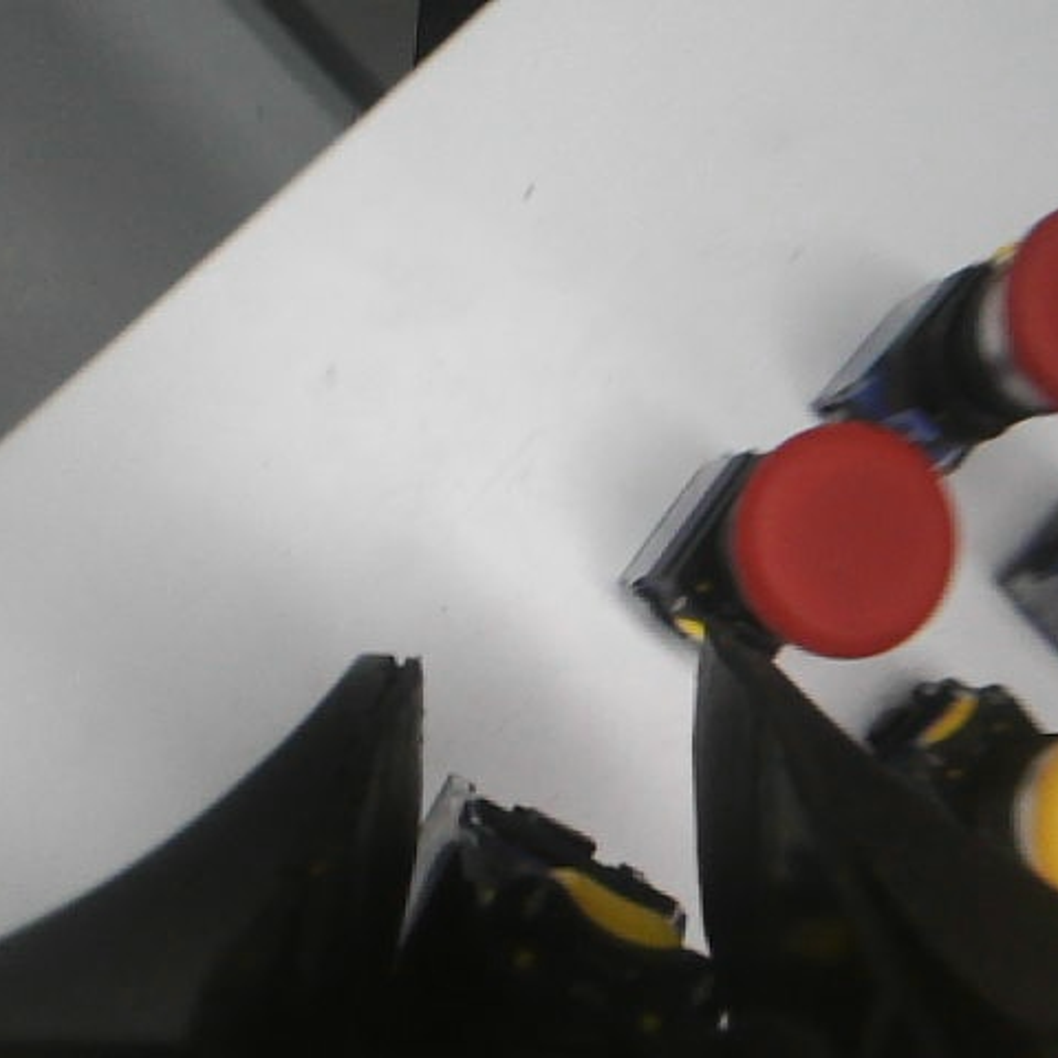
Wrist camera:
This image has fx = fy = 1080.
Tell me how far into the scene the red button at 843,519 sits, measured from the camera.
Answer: 176 mm
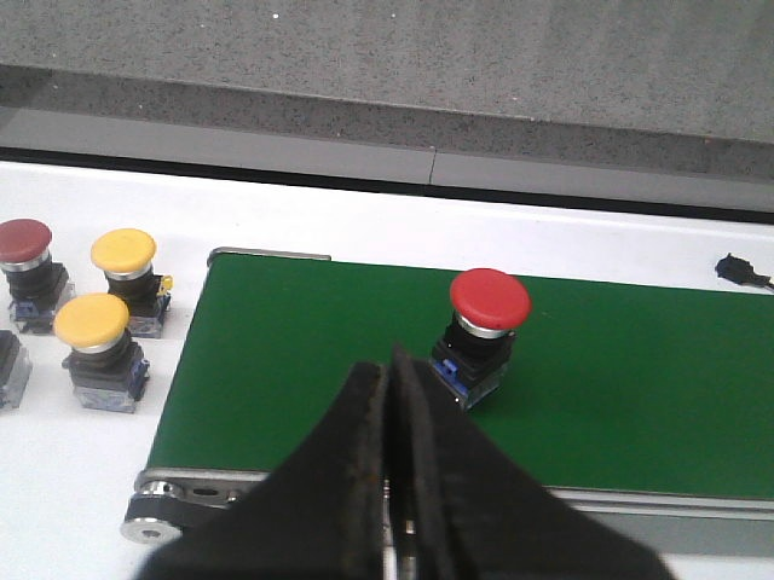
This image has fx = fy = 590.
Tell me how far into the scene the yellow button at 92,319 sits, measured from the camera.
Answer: 333 mm
